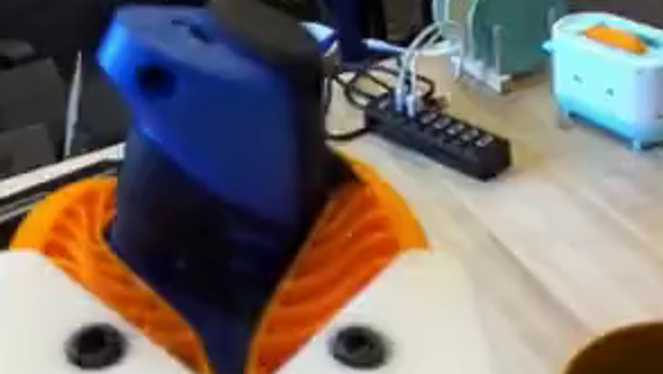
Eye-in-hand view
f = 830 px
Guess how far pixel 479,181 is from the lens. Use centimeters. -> 80.8 cm
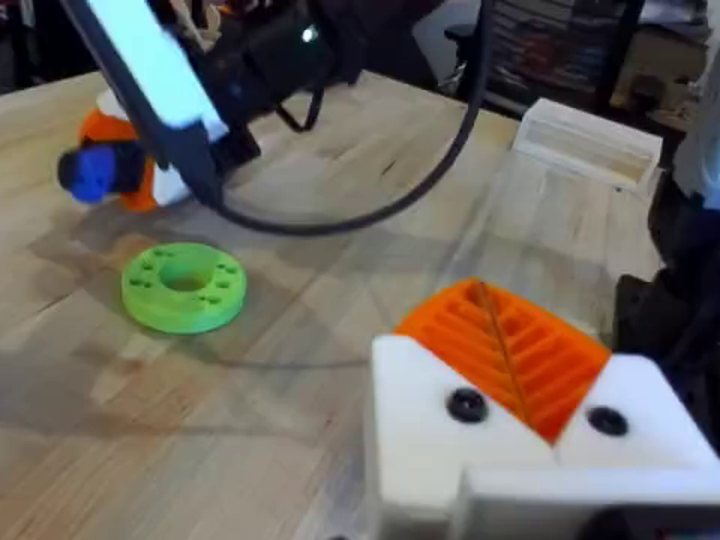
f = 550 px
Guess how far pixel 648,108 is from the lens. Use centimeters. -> 170.8 cm
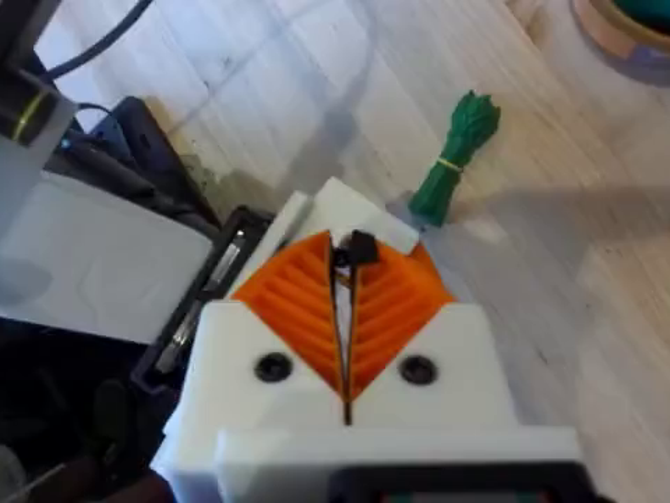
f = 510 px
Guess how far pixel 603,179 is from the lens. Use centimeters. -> 37.6 cm
